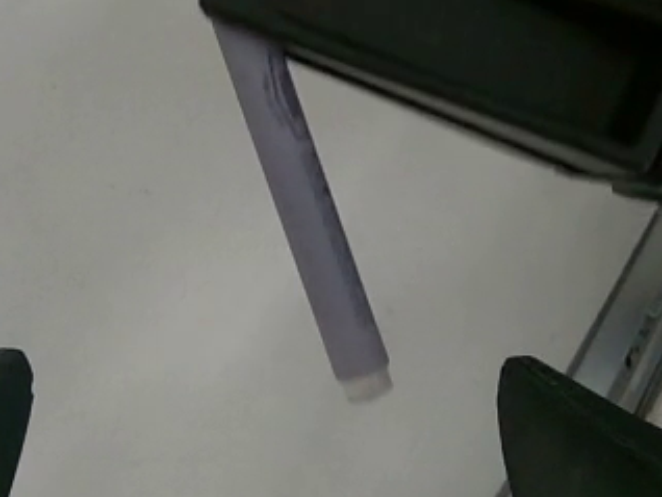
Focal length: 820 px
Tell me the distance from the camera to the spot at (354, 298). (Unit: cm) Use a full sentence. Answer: As far as I can tell, the spot at (354, 298) is 16.3 cm from the camera.
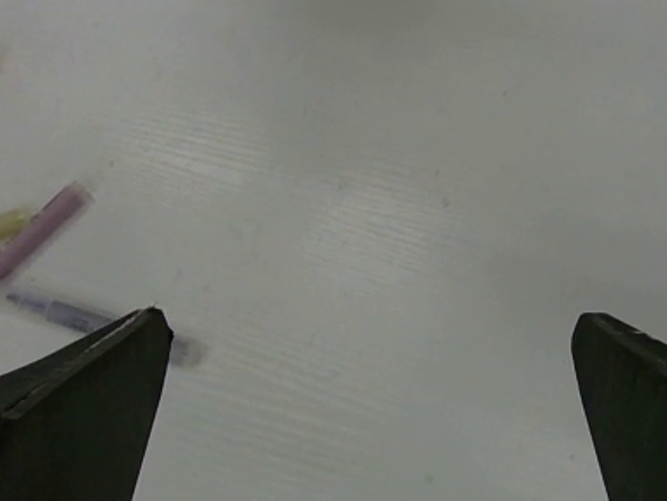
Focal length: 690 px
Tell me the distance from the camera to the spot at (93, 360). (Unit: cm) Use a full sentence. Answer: As far as I can tell, the spot at (93, 360) is 11.6 cm from the camera.
